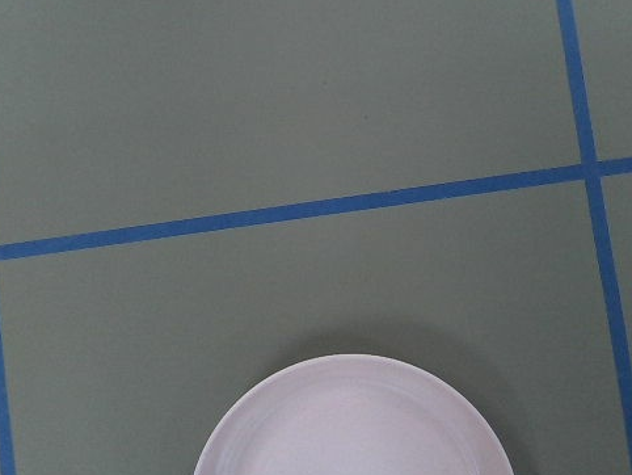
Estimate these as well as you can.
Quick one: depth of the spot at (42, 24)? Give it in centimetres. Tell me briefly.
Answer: It's 41.4cm away.
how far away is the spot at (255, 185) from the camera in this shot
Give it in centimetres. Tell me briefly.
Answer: About 40.5cm from the camera.
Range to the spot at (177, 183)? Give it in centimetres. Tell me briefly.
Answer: The camera is 40.8cm from the spot at (177, 183).
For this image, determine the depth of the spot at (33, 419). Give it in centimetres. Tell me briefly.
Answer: Estimated at 40.8cm.
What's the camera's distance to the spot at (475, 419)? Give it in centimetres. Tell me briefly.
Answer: About 37.0cm.
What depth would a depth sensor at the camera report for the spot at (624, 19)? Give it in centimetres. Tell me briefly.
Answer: About 39.8cm.
